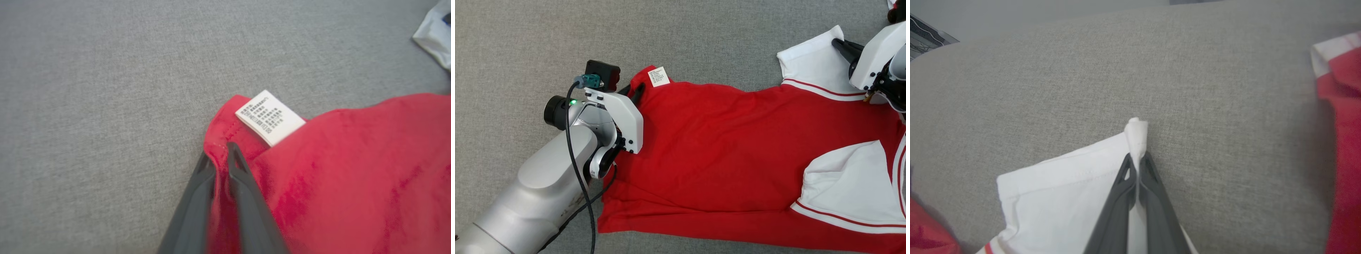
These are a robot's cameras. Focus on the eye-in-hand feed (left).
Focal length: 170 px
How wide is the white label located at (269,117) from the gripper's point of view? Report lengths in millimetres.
31 mm wide.
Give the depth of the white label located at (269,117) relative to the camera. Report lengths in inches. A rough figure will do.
It's 4 in away.
